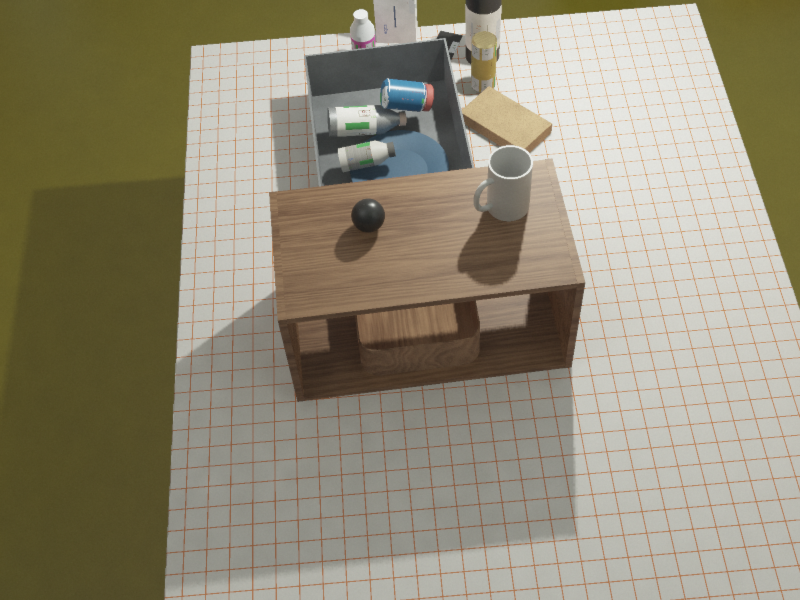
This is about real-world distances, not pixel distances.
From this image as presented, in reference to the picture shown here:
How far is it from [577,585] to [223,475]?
24.54 inches

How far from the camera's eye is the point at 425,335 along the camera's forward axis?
203.1 centimetres

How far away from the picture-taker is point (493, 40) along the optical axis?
7.536 ft

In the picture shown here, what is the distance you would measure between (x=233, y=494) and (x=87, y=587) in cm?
74.2

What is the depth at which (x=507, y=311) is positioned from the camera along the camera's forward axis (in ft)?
6.749

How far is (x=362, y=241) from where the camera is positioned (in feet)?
6.064

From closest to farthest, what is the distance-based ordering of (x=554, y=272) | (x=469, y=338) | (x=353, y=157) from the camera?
(x=554, y=272) → (x=469, y=338) → (x=353, y=157)

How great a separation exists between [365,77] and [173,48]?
1227 mm

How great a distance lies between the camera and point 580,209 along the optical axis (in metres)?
2.204

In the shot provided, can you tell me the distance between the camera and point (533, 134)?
2.284 m

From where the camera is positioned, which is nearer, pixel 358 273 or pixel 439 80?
pixel 358 273

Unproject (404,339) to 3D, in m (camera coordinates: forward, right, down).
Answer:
(2.028, 0.008, 0.072)

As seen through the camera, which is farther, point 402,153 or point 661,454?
point 402,153

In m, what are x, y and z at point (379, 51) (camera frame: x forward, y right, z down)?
(2.330, -0.043, -0.524)

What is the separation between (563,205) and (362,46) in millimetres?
749

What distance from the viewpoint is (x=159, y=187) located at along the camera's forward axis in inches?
121.35

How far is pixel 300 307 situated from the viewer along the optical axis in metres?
1.778
